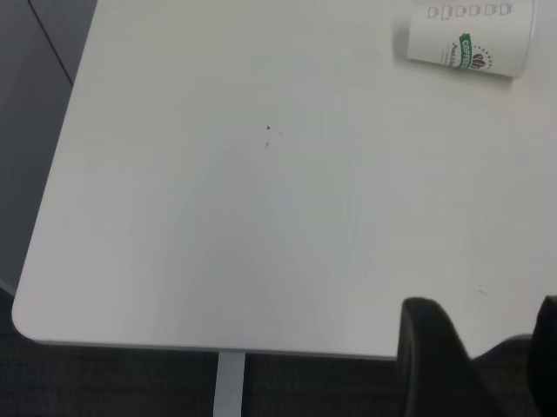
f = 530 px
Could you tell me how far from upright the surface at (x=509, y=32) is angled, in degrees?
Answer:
16°
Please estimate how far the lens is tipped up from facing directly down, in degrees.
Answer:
26°
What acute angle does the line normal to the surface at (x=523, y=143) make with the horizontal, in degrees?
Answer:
90°
